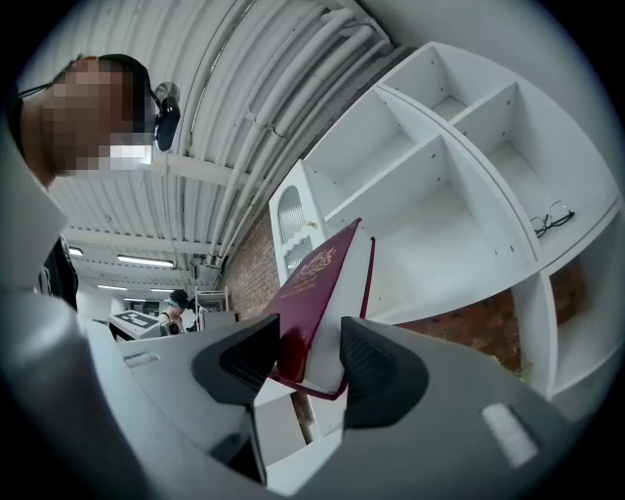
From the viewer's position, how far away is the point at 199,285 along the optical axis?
395.6 centimetres

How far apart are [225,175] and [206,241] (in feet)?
6.232

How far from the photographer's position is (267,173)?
1287 millimetres

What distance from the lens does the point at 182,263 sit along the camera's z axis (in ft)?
10.369

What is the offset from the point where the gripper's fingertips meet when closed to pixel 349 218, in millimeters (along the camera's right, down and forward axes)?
(125, -145, 346)

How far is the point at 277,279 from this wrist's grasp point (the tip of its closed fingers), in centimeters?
118.5

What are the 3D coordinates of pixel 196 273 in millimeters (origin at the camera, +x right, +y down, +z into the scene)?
(-3047, 703, 3306)

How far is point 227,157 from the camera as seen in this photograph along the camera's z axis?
1.307 metres

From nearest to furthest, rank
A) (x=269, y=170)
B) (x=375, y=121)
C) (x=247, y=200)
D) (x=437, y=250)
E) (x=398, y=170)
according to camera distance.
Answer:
(x=398, y=170)
(x=437, y=250)
(x=375, y=121)
(x=269, y=170)
(x=247, y=200)

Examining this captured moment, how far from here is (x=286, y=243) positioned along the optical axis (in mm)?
570

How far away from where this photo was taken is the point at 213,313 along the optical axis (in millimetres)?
1924

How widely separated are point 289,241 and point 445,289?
546 millimetres

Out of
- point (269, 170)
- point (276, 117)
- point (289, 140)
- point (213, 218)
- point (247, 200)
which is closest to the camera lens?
point (276, 117)

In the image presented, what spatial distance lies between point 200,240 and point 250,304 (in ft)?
6.304

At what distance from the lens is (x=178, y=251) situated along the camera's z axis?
7.893 feet

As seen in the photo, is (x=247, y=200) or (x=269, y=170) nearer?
(x=269, y=170)

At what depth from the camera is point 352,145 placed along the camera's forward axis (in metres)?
0.515

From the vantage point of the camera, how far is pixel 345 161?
0.585 m

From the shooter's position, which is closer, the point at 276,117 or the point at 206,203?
the point at 276,117

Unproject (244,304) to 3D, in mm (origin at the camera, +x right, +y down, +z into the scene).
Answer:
(-941, 797, 1892)

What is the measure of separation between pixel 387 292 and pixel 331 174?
55.3 centimetres

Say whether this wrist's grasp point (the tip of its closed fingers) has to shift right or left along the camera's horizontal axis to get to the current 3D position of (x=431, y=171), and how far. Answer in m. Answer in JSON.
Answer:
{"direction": "right", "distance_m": 0.322}

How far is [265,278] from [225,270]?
2354 millimetres

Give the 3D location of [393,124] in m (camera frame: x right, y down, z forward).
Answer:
(0.317, -0.480, 0.433)

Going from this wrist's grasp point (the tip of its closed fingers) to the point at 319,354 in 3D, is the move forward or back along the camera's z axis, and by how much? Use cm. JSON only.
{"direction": "back", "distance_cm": 2.0}

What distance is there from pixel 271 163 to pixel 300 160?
0.818 meters

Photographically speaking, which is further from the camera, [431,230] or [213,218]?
[213,218]
